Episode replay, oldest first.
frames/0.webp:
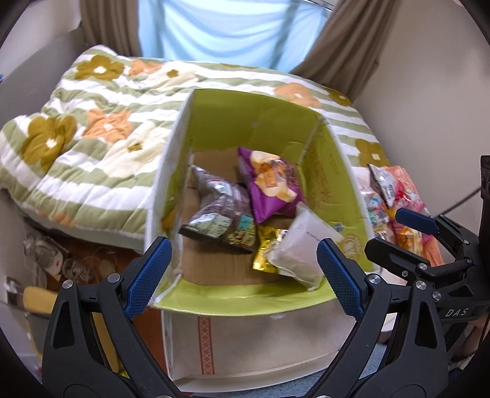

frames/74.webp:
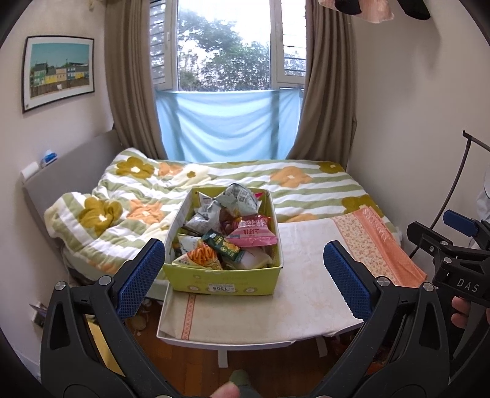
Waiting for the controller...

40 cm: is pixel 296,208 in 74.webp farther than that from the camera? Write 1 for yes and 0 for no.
1
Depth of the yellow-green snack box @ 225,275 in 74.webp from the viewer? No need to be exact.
35 cm
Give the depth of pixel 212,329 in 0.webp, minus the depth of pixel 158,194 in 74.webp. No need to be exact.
-91 cm
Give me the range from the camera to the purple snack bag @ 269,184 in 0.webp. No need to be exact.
27 cm
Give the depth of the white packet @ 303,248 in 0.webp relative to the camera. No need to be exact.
21 cm
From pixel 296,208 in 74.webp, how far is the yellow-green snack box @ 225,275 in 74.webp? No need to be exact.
73 cm
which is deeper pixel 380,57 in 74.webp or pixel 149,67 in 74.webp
pixel 149,67 in 74.webp
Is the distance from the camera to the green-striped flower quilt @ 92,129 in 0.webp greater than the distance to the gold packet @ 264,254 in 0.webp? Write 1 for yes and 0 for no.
1
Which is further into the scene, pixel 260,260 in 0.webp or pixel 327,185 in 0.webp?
pixel 327,185 in 0.webp
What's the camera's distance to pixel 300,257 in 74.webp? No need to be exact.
49 cm
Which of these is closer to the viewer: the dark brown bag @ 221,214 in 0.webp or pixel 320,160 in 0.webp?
the dark brown bag @ 221,214 in 0.webp
